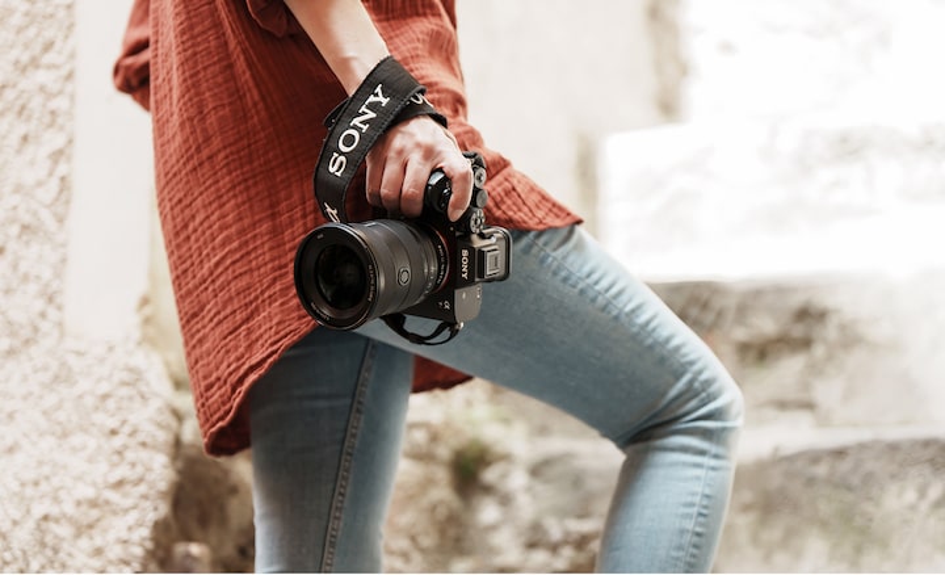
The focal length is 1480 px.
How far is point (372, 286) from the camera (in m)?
0.950
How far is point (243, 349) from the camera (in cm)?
110.0
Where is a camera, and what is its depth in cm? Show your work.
Pixel: (403, 263)
Endpoints: (295, 289), (508, 234)
Apparent size = √((508 - 295)² + (289 - 234)²) = 220 px
Physical size ≈ 14.6 cm
Depth = focal length · physical size / apparent size = 1480 · 14.6 / 220 = 98.2 cm
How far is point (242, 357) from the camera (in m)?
1.101
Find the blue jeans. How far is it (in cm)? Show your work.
Pixel: (537, 357)
Endpoints: (253, 444), (734, 385)
Apparent size = √((734 - 253)² + (444 - 385)²) = 485 px
Physical size ≈ 37.2 cm
Depth = focal length · physical size / apparent size = 1480 · 37.2 / 485 = 113.5 cm
